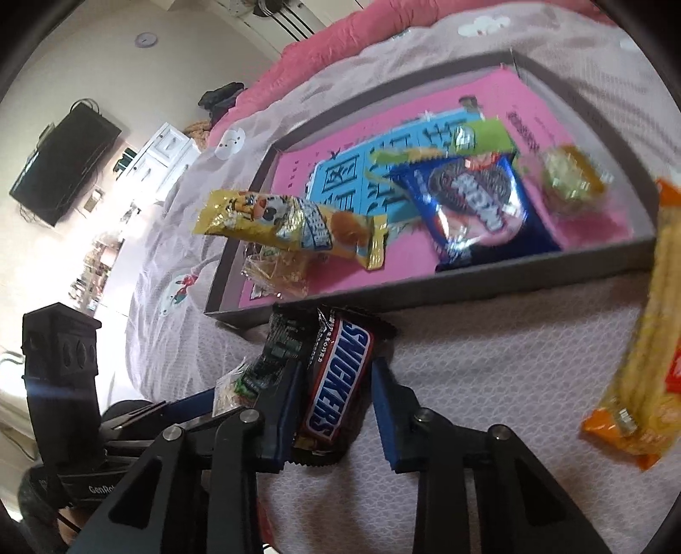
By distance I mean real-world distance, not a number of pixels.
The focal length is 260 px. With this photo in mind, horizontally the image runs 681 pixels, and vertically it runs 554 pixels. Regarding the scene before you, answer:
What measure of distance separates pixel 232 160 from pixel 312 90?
19.7 centimetres

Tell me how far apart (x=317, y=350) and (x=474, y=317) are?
0.07 m

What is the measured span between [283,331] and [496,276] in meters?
0.10

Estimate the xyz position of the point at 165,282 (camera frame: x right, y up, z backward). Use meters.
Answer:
(-0.287, 0.026, -0.369)

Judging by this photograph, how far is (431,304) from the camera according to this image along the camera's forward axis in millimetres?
119

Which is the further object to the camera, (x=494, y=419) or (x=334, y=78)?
(x=334, y=78)

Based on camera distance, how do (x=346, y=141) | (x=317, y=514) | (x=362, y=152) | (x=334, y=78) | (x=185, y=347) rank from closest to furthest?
(x=317, y=514) < (x=362, y=152) < (x=346, y=141) < (x=185, y=347) < (x=334, y=78)

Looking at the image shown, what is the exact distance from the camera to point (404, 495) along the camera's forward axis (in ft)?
0.29

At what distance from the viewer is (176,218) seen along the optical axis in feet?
1.52

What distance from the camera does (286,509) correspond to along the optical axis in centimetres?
11.8

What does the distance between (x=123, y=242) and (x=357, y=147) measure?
1453mm

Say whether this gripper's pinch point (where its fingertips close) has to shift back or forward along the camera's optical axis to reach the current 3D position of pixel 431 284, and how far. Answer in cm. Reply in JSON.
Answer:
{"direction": "back", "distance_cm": 3.0}

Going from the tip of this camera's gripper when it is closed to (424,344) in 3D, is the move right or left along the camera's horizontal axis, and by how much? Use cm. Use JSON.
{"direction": "right", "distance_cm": 4.0}

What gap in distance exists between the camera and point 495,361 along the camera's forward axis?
96 mm

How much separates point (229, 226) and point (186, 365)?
0.620ft

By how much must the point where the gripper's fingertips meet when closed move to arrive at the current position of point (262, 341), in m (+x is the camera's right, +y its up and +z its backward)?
(-0.054, 0.006, -0.048)

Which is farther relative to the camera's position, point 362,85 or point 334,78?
point 334,78

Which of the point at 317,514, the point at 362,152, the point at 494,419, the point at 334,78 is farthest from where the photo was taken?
the point at 334,78

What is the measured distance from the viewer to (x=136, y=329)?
40.4 cm

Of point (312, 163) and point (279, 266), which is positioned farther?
point (312, 163)

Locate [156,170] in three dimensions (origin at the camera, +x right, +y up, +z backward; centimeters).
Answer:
(-105.4, 74.1, -111.6)

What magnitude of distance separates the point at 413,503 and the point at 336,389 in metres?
0.07

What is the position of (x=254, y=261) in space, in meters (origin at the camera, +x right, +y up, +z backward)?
(-0.059, 0.026, -0.179)

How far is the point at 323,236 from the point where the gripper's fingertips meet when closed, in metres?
0.07

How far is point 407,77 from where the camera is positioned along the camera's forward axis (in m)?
0.18

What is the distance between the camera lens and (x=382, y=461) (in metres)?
0.10

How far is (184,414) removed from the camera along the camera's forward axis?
0.17 meters
